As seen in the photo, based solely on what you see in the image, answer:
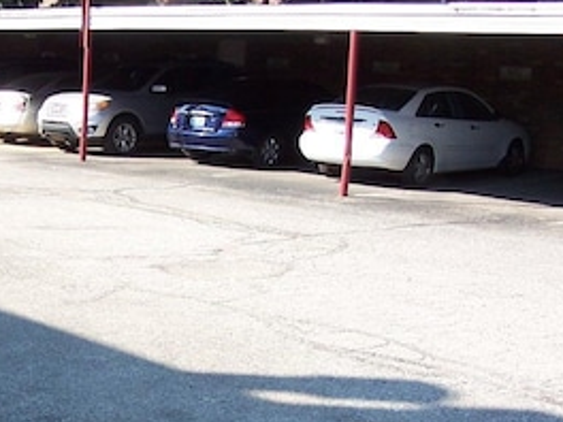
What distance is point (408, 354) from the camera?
767 cm

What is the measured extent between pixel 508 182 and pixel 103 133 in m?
7.23

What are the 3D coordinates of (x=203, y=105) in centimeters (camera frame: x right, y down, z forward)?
(-136, -183, 1989)

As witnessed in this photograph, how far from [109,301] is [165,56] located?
18.3 m

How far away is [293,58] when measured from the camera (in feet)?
80.4

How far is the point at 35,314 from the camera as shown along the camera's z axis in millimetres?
8189

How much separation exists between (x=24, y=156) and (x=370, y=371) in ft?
48.0

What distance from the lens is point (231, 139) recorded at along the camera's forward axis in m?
19.5

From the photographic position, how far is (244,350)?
7522 millimetres

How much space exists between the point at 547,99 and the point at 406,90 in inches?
172

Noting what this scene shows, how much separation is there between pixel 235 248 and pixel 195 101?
891 centimetres

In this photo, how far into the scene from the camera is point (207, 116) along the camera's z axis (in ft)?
64.7

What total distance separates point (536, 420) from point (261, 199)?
959 cm

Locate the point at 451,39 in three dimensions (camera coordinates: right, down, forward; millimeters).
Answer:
(3105, -3170, 22124)

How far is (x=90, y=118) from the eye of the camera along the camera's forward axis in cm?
2078

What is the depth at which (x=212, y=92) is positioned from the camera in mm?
20641

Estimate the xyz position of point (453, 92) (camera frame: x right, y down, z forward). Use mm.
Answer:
(2681, -1853, 18759)

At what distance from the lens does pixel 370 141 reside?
678 inches
